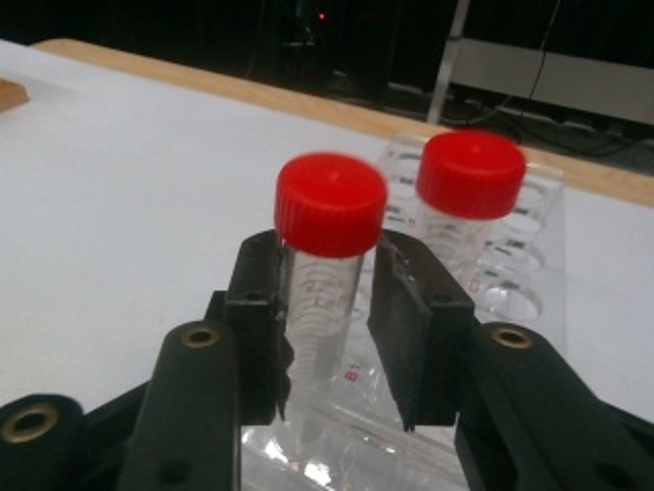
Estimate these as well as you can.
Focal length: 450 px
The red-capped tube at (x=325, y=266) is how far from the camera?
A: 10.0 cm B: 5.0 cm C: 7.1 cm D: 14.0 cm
C: 7.1 cm
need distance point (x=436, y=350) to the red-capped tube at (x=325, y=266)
2.3 cm.
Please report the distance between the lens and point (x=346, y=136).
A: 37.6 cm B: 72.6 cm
A: 37.6 cm
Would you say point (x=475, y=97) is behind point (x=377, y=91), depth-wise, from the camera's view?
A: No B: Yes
B: Yes
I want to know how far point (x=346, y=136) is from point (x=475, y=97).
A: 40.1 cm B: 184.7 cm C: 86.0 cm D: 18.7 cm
B: 184.7 cm
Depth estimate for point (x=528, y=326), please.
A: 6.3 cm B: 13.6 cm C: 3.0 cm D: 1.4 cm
B: 13.6 cm
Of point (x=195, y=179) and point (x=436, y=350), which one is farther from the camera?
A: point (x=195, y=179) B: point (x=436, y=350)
A: point (x=195, y=179)
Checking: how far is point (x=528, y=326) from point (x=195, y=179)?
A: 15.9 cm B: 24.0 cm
B: 24.0 cm
